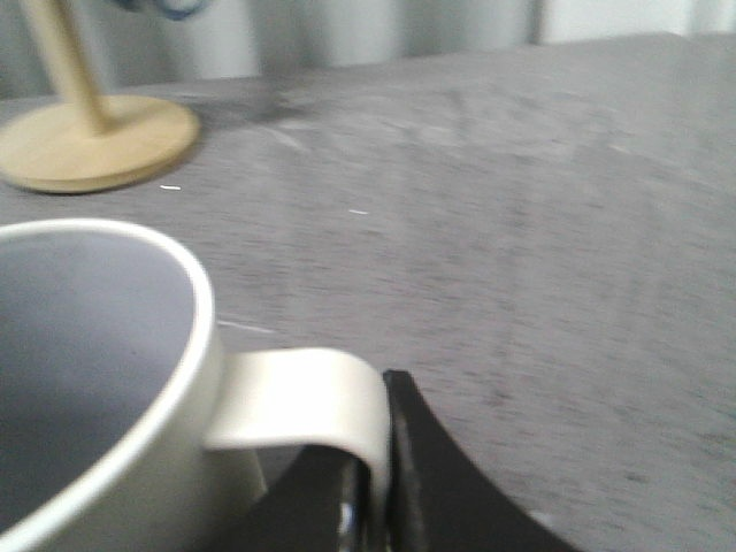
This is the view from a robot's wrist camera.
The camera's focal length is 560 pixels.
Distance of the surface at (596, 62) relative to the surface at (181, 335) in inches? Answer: 19.8 inches.
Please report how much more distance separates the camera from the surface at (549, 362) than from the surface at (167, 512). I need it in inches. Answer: 5.8 inches.
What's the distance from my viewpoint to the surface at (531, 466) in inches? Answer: 7.3 inches.
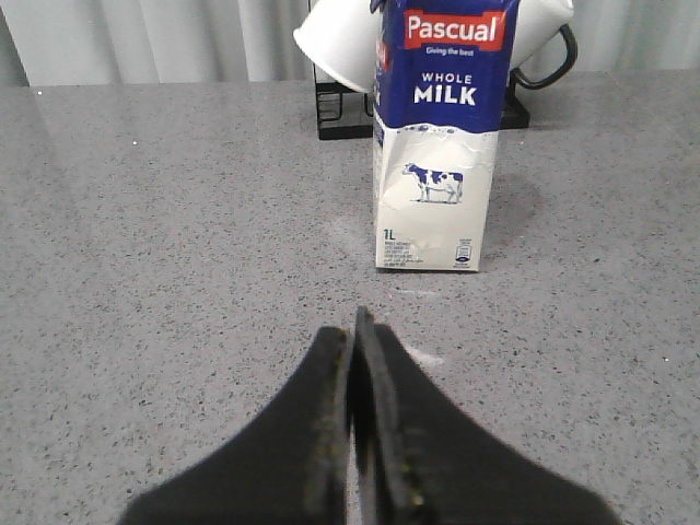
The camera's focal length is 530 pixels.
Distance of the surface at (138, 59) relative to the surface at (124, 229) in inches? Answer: 14.3 inches.
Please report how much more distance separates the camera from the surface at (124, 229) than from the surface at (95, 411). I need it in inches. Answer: 5.7 inches.
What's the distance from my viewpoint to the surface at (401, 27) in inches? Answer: 11.3 inches.
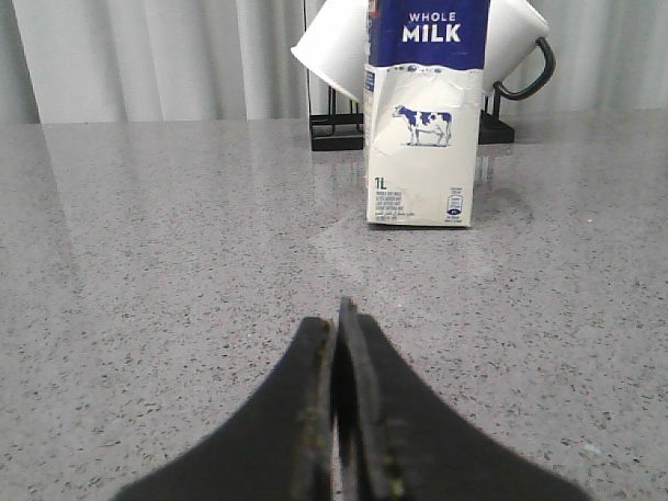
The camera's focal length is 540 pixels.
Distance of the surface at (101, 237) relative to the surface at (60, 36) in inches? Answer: 18.2 inches.
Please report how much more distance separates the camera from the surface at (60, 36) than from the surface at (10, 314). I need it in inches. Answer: 16.1 inches.
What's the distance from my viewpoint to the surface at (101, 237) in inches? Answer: 15.5 inches.
